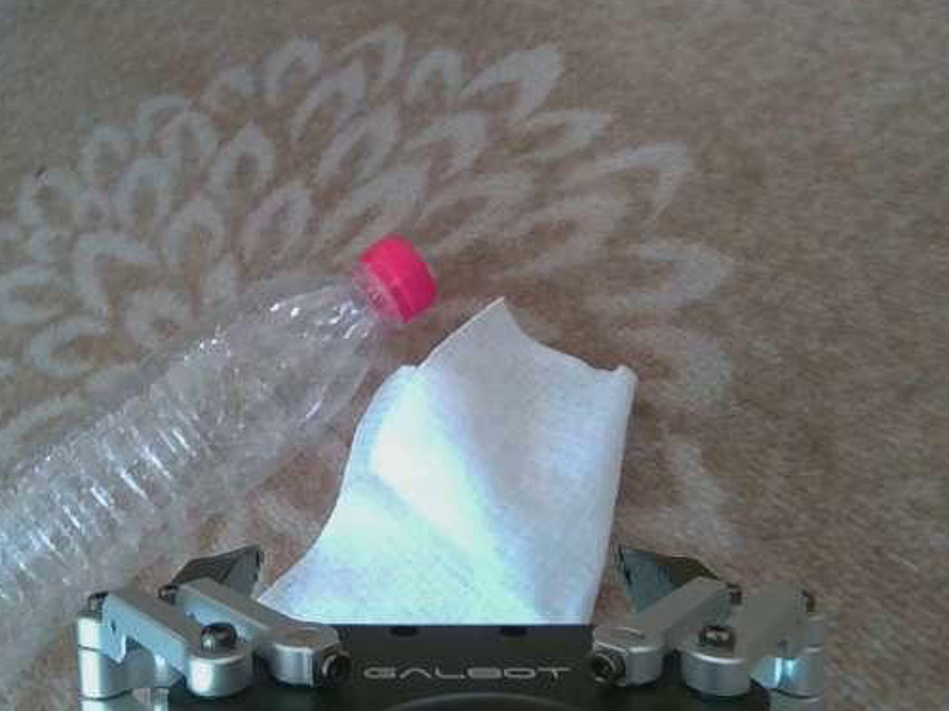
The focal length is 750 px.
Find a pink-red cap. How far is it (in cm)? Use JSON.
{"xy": [398, 278], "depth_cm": 27.9}
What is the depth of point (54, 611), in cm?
26.0
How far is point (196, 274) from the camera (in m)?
0.37
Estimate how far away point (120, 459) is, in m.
0.26
